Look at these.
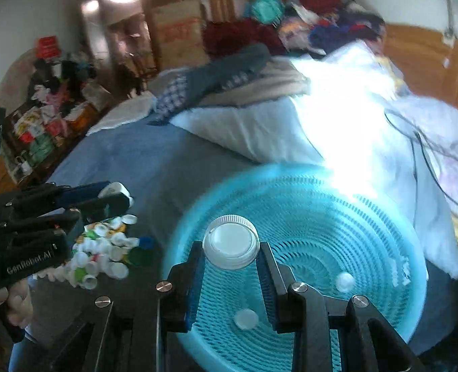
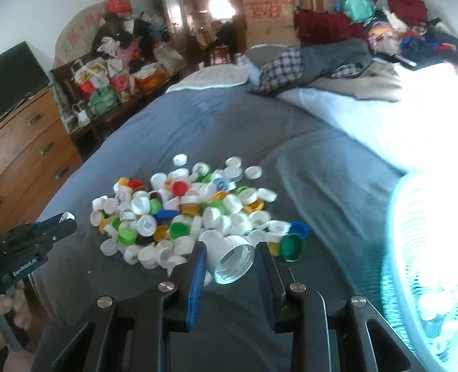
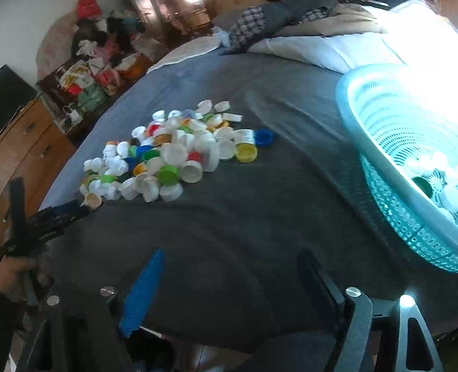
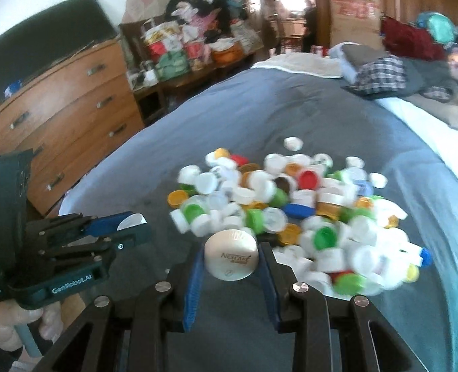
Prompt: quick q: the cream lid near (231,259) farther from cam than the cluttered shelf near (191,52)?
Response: no

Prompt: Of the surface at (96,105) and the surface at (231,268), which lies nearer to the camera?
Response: Between the surface at (96,105) and the surface at (231,268), the lens is nearest to the surface at (231,268).

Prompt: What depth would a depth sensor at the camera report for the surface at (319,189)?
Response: Along the camera's viewing axis, the surface at (319,189) is 0.267 m out.

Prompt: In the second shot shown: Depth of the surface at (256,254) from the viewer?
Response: The surface at (256,254) appears at a camera distance of 0.111 m.

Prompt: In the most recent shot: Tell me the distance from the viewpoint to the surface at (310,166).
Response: The photo places the surface at (310,166) at a depth of 0.320 m.

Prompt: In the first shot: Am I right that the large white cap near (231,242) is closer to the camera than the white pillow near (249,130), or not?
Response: yes

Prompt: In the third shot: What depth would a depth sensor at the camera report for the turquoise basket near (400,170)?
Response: Seen from the camera, the turquoise basket near (400,170) lies at a depth of 0.113 m.

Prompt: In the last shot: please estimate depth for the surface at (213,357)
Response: Looking through the camera, the surface at (213,357) is about 0.156 m away.

